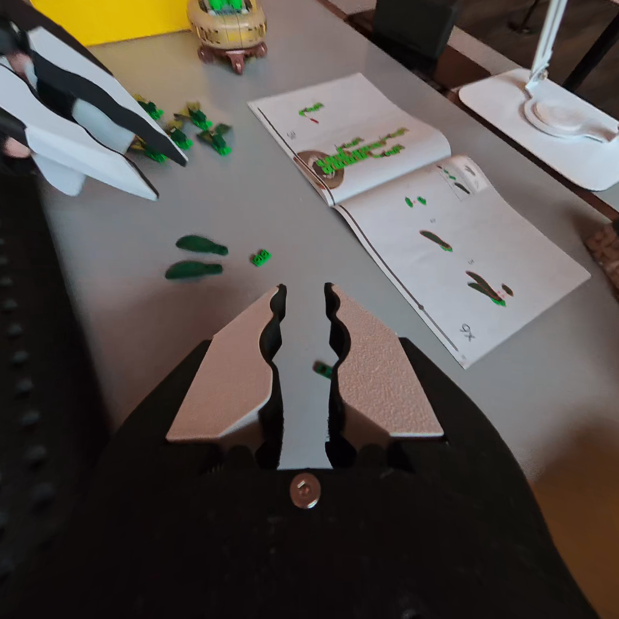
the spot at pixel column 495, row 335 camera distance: 22 cm.
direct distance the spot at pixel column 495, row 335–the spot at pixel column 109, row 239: 35 cm.
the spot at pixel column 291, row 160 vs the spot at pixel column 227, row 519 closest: The spot at pixel column 227, row 519.
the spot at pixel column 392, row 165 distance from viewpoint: 29 cm.
